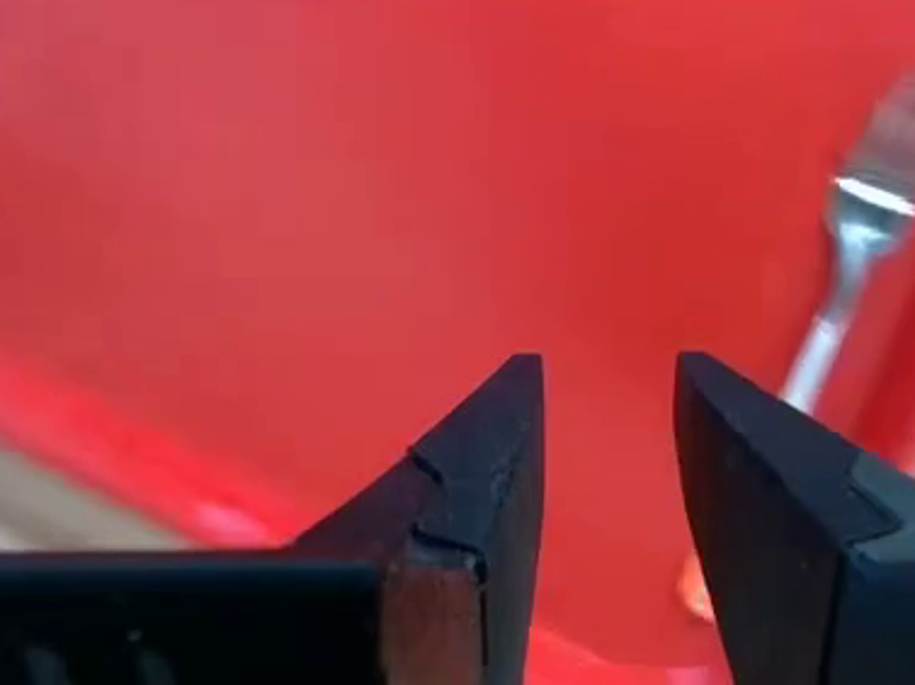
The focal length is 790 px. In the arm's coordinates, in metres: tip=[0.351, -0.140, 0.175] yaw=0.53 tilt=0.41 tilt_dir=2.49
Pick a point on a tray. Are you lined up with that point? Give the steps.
Tray: pixel (290, 110)
Spot straight below the gripper: (656, 311)
Gap right in the picture ≈ -0.140 m
Gap up in the picture ≈ 0.076 m
Picture right, in the arm's axes = (cos(yaw), sin(yaw)) = (cos(0.53), sin(0.53)) = (0.863, 0.506)
Picture up, in the arm's axes = (-sin(yaw), cos(yaw)) = (-0.506, 0.863)
Move = gap right × picture right + gap up × picture up = -0.140 × (0.863, 0.506) + 0.076 × (-0.506, 0.863) = (-0.159, -0.005) m
New position = tip + move = (0.351, -0.140) + (-0.159, -0.005) = (0.192, -0.145) m
Length of the move = √((-0.159)² + (-0.005)²) = 0.159 m
Lined up (within 0.02 m)? 0.159 ≥ 0.02, so no
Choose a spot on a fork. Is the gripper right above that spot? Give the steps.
Fork: pixel (904, 149)
Spot straight below the gripper: (656, 311)
Gap right in the picture ≈ 0.086 m
Gap up in the picture ≈ 0.057 m
Picture right, in the arm's axes = (cos(yaw), sin(yaw)) = (cos(0.53), sin(0.53)) = (0.863, 0.506)
Picture up, in the arm's axes = (-sin(yaw), cos(yaw)) = (-0.506, 0.863)
Move = gap right × picture right + gap up × picture up = 0.086 × (0.863, 0.506) + 0.057 × (-0.506, 0.863) = (0.045, 0.093) m
New position = tip + move = (0.351, -0.140) + (0.045, 0.093) = (0.396, -0.047) m
Length of the move = √(0.045² + 0.093²) = 0.103 m
Lined up (within 0.02 m)? 0.103 ≥ 0.02, so no
